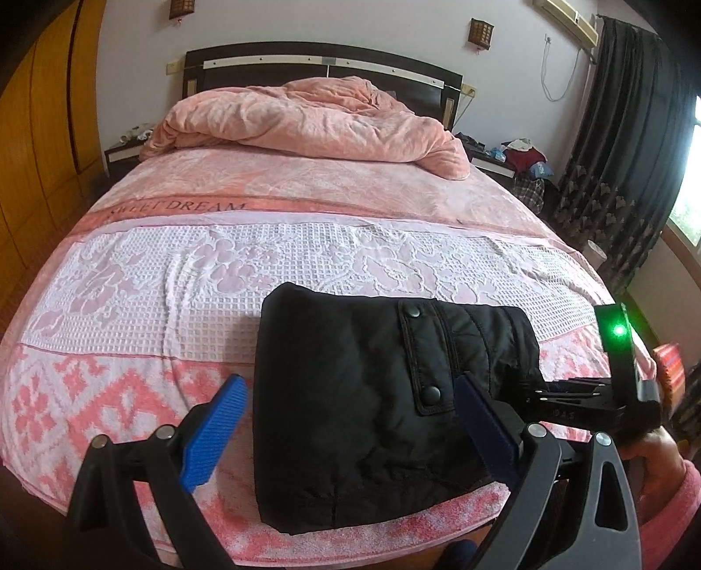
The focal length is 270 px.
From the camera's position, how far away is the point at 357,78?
122.7 centimetres

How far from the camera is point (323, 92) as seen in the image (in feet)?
3.774

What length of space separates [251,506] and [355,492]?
0.119m

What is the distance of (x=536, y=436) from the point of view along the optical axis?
59 millimetres

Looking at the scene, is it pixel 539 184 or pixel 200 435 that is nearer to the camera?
pixel 200 435

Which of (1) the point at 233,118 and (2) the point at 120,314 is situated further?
(1) the point at 233,118

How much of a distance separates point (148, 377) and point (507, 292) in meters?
0.620

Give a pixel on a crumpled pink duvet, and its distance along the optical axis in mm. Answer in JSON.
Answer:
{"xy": [306, 122], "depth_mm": 808}

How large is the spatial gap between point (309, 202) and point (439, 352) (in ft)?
1.617

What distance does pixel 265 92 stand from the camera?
37.31 inches

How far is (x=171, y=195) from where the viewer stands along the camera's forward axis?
22.57 inches

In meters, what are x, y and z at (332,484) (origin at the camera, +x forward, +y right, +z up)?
(0.155, -0.013, -0.143)

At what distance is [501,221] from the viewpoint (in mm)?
759

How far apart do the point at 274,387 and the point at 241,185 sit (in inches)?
24.05

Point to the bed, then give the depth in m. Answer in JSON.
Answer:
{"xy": [306, 210], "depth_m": 0.581}

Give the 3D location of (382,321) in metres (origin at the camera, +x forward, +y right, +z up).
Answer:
(0.256, 0.031, -0.035)

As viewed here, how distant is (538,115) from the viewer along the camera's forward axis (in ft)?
5.489

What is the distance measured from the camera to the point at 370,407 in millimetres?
199

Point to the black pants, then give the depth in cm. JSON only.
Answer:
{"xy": [363, 416], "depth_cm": 19.3}

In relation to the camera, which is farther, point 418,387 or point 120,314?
point 120,314
